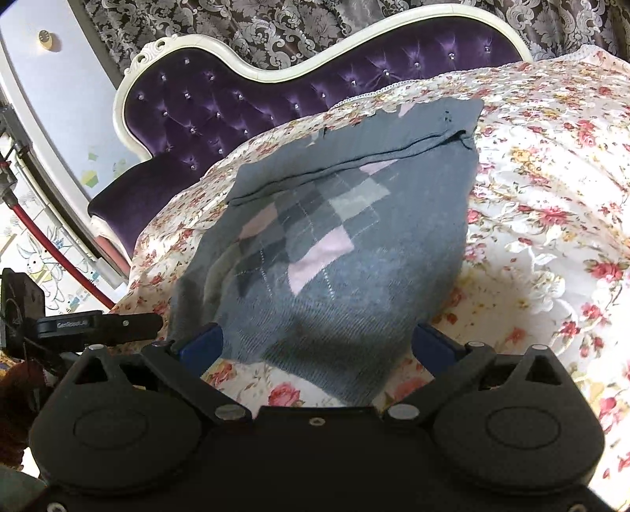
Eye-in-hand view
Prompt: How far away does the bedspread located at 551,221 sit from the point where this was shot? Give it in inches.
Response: I'd say 6.5 inches.

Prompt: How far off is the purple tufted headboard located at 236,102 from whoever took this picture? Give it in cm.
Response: Maybe 80.1 centimeters.

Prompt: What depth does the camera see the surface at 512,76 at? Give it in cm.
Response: I'd estimate 39.9 centimeters.

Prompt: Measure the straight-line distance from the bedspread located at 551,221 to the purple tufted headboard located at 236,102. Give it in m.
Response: The distance is about 0.892 meters.

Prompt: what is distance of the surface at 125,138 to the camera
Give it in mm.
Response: It's 762 millimeters away.

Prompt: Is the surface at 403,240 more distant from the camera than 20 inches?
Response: no

